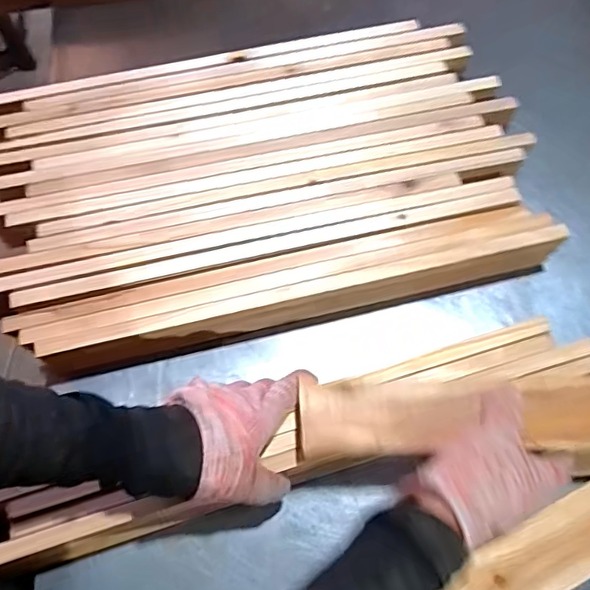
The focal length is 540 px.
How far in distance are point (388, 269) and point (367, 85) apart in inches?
8.54

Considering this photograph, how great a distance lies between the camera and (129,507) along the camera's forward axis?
421 mm

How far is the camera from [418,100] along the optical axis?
568 millimetres

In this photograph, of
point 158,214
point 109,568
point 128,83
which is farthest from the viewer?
point 128,83

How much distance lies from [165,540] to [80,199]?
0.331 m

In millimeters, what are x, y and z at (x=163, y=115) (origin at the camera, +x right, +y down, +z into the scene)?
(-138, -188, 569)

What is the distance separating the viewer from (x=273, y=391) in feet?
1.427

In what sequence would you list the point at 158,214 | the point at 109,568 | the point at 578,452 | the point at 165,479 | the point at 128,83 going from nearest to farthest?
the point at 165,479
the point at 578,452
the point at 109,568
the point at 158,214
the point at 128,83

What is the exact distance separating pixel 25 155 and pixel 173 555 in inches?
16.38

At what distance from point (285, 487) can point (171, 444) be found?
98 millimetres

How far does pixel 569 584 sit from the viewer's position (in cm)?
42.9

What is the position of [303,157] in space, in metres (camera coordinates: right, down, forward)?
(0.008, -0.139, 0.546)

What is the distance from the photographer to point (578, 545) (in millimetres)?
442

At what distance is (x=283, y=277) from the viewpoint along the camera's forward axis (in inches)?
19.52

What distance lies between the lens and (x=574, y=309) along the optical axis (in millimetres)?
542

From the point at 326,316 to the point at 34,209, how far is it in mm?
308

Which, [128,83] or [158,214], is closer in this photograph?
[158,214]

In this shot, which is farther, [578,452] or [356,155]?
[356,155]

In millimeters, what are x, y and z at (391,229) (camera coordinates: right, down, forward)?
(92, -62, 514)

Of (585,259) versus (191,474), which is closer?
(191,474)

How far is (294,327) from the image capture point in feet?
1.778

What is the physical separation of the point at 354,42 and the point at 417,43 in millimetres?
69

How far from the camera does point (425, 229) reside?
1.682 ft
